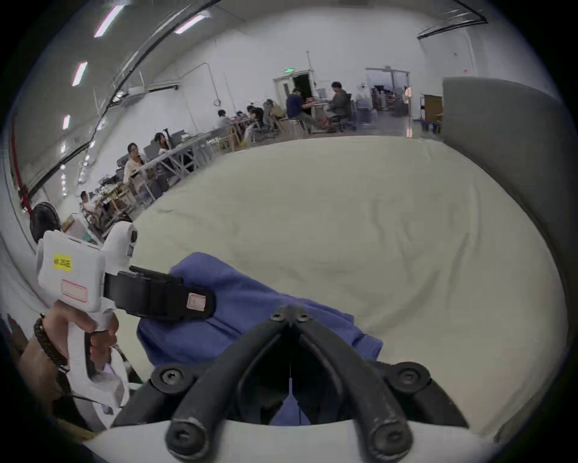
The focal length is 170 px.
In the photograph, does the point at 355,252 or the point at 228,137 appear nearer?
the point at 355,252

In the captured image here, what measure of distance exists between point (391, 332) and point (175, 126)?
10.495 m

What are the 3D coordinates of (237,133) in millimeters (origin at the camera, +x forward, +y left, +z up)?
(4356, 1507, 2871)

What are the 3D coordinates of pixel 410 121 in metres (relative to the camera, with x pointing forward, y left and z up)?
(4.529, -4.629, 4.186)

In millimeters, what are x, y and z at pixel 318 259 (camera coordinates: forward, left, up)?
(319, -56, -53)

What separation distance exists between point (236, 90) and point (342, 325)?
802.8 cm

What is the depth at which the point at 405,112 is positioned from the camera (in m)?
4.532

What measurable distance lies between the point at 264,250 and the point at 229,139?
497.2cm

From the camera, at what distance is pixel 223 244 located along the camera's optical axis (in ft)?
1.361

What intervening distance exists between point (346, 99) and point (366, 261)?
4.218 metres

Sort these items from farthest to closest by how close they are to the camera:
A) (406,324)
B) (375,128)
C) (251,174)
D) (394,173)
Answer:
(375,128) > (251,174) > (394,173) > (406,324)

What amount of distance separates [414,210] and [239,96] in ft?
25.474

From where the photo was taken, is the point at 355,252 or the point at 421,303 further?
the point at 355,252

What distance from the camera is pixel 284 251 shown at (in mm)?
353

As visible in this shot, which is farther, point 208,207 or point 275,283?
point 208,207

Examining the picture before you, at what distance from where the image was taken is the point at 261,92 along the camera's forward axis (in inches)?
204.50

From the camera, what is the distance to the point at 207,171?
1047mm

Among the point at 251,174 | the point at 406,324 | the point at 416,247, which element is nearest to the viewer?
the point at 406,324

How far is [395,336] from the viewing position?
180 mm

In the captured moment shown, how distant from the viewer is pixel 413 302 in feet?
0.676

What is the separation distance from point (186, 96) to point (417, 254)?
965.7 centimetres

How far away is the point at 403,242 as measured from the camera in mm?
296

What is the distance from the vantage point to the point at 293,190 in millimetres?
547
